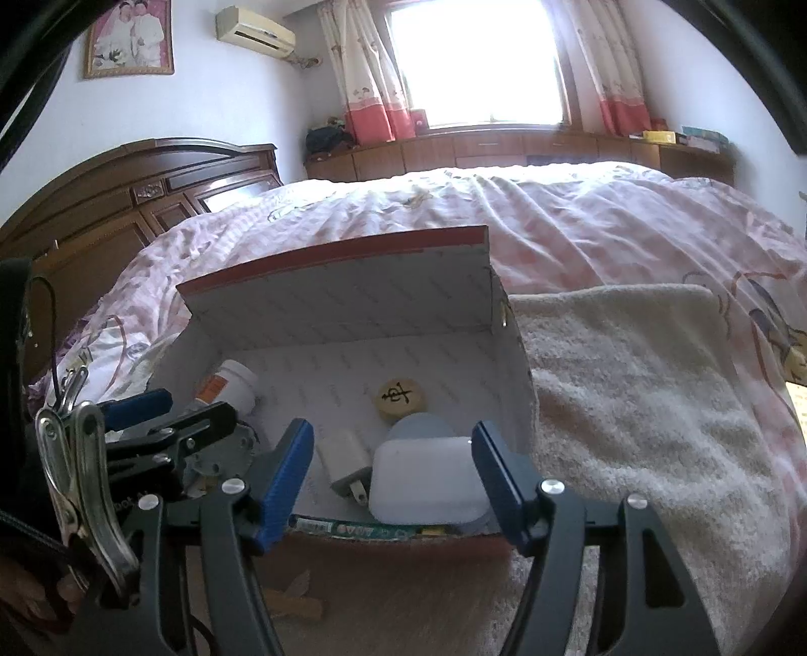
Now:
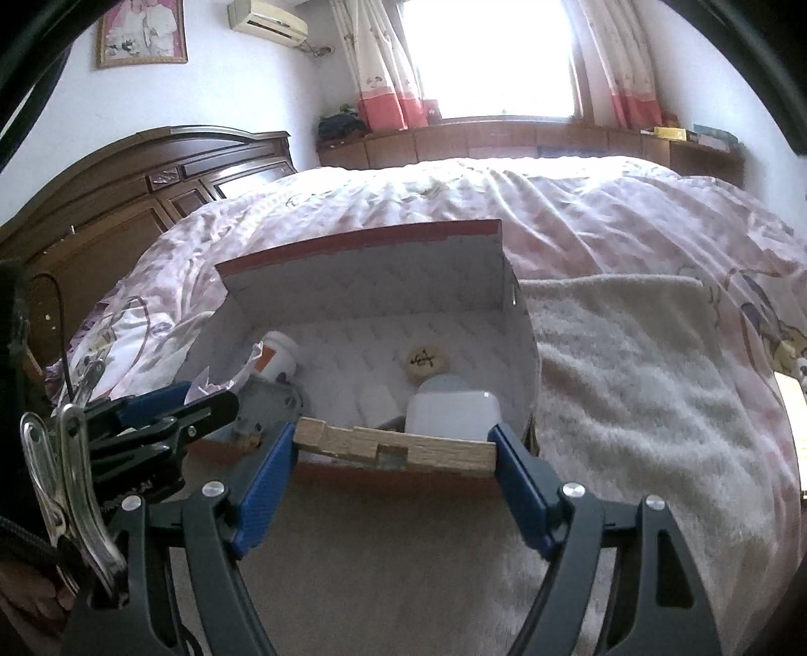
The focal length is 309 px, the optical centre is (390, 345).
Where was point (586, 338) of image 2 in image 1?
[588, 362]
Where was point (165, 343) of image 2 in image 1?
[138, 366]
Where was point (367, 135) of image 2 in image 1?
[354, 147]
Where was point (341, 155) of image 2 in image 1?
[328, 167]
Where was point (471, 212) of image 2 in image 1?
[456, 221]
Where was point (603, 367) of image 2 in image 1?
[609, 396]
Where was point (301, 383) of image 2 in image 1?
[260, 422]
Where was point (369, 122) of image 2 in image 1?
[356, 134]
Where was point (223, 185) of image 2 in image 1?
[208, 199]
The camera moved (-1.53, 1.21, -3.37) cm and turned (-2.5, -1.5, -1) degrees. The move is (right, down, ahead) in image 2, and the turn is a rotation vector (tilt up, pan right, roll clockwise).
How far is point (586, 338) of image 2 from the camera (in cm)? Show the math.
Match in image 1: (588, 362)
Lens distortion: too large to triangulate
Depth by eye ≈ 21.7 cm
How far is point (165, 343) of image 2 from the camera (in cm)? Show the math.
Match in image 1: (138, 366)
Lens distortion: too large to triangulate
Depth by eye ≈ 38.0 cm
